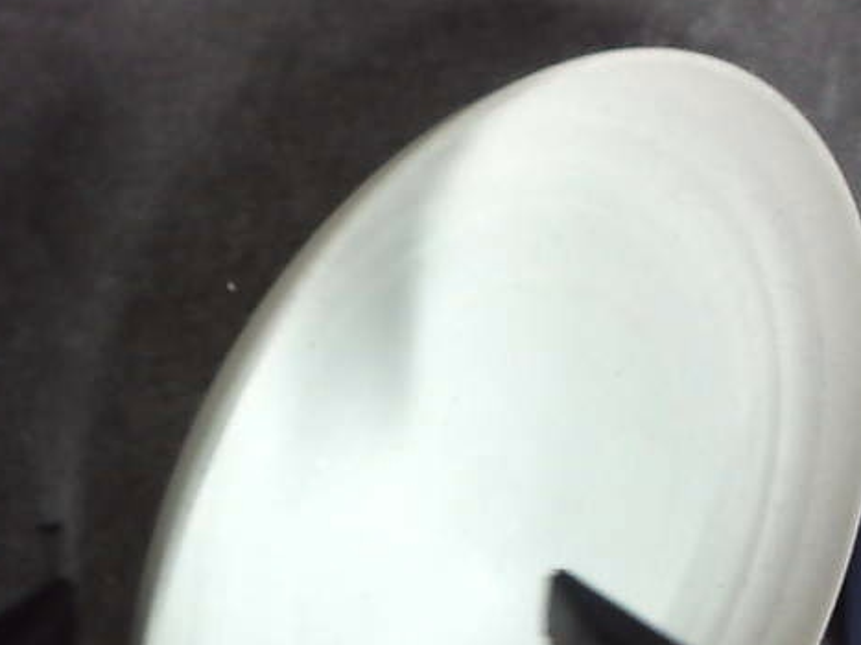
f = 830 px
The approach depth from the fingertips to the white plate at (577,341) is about 0.07 m.
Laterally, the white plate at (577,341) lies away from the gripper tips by 0.06 m right.
